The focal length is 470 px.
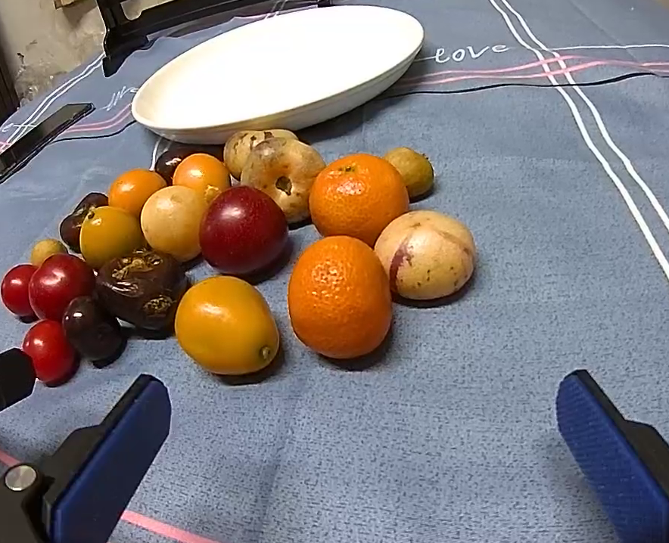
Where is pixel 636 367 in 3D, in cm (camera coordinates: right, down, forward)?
(10.7, 3.6, 13.9)

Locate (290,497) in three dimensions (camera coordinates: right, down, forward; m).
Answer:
(-0.015, 0.070, 0.133)

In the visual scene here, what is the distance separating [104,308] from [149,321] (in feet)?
0.08

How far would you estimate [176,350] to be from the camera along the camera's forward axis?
0.20 metres

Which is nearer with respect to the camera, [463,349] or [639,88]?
[463,349]

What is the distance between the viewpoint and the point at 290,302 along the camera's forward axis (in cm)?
16.5

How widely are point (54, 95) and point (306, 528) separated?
677 mm

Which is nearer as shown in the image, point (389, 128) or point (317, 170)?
point (317, 170)

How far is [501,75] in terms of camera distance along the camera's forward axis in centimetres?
31.2

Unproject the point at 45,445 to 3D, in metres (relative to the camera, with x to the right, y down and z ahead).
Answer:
(-0.124, 0.076, 0.161)

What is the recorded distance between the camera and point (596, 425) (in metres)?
0.08

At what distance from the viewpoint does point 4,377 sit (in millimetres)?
131

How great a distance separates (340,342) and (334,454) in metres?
0.04

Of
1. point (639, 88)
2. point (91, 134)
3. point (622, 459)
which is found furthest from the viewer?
point (91, 134)

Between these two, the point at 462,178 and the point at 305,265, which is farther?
the point at 462,178

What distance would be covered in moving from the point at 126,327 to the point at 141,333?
0.01 meters

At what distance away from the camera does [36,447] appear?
6.32 inches

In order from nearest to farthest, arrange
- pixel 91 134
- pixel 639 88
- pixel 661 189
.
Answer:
pixel 661 189 → pixel 639 88 → pixel 91 134

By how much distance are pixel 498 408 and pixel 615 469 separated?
71 millimetres

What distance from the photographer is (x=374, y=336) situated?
160 millimetres

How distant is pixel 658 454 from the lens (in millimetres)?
66

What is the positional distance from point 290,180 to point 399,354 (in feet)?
0.35

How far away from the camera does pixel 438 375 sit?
161 mm
